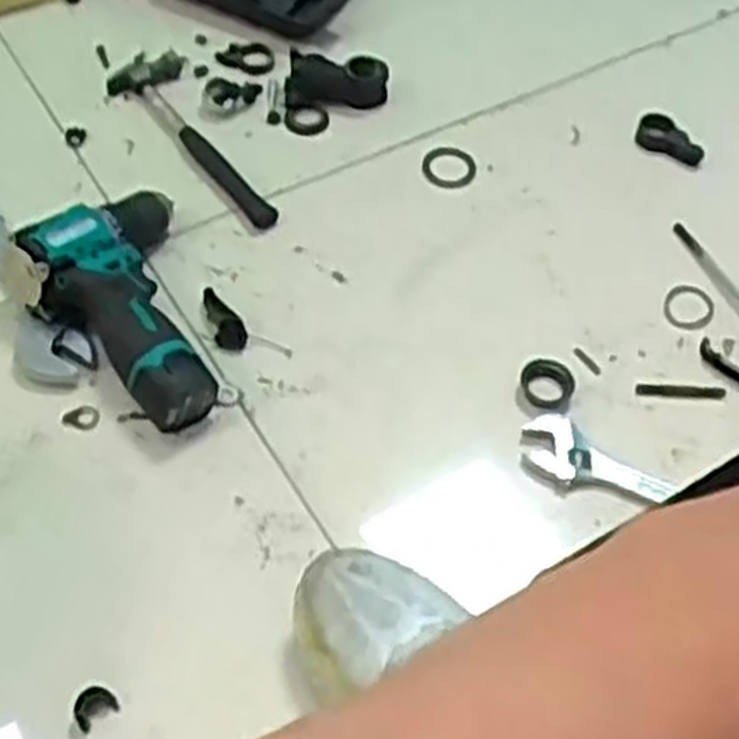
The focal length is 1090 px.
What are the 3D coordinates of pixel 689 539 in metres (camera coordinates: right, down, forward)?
(0.060, 0.032, 0.204)

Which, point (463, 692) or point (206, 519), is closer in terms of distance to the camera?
point (463, 692)

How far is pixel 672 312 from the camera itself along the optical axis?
918 mm

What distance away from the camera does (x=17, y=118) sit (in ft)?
3.253

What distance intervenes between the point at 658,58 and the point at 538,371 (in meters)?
0.446

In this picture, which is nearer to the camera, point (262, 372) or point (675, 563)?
point (675, 563)

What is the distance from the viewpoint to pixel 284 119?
1.013 metres

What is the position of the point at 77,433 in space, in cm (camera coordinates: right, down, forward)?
(-21.7, 4.7, 81.7)

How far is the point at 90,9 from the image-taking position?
1076mm

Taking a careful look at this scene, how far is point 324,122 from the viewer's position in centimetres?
100.6

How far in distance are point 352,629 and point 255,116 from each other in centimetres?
52.4

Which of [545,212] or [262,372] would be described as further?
[545,212]

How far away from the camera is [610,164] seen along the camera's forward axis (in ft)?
3.350

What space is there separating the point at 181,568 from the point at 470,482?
0.709 feet

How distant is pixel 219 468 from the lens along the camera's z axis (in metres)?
0.802

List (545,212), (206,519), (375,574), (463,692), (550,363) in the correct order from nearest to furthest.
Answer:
(463,692)
(375,574)
(206,519)
(550,363)
(545,212)

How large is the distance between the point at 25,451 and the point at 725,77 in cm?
75.8

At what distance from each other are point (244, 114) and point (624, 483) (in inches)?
19.13

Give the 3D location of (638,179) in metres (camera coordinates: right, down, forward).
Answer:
(0.254, -0.179, 1.016)

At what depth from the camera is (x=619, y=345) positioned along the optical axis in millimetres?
895

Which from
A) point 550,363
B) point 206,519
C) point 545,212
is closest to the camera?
point 206,519

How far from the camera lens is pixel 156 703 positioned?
0.706 metres

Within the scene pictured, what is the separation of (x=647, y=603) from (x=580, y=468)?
0.632 meters
